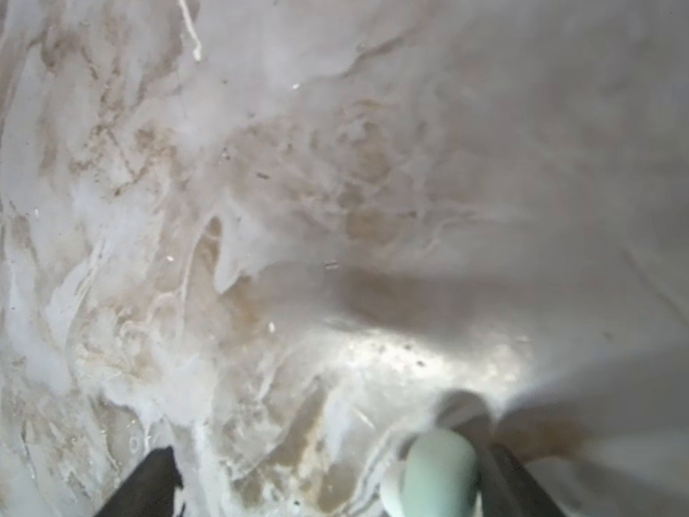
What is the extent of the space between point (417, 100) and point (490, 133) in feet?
0.050

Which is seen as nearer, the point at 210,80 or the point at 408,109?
the point at 408,109

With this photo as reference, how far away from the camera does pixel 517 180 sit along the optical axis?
8.4 centimetres

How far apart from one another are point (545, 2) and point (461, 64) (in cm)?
1.6

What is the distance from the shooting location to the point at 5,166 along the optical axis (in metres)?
0.179

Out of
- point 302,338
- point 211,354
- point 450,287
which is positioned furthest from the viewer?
point 211,354

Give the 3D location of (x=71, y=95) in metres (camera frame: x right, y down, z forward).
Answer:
(-0.089, -0.050, 0.143)

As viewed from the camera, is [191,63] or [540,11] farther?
[191,63]

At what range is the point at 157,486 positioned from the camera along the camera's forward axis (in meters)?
0.087

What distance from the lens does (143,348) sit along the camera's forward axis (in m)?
0.164

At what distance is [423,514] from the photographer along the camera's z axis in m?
0.104

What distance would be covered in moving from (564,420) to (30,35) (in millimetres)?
185

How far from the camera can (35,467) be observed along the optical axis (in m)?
0.250

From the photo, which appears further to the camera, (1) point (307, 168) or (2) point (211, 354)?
(2) point (211, 354)

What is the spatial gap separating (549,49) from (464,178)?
0.083 feet

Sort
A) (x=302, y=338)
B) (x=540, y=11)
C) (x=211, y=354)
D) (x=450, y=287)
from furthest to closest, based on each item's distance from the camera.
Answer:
(x=211, y=354)
(x=302, y=338)
(x=450, y=287)
(x=540, y=11)

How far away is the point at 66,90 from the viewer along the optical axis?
0.474 ft

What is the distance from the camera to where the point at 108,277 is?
6.41 inches

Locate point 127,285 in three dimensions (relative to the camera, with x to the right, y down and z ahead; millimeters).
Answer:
(-74, 8, 158)

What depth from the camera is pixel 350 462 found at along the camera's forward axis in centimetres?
12.8

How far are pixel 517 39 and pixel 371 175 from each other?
0.121 feet

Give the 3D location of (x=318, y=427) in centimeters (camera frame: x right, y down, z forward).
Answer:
(-0.7, 4.2, 13.0)
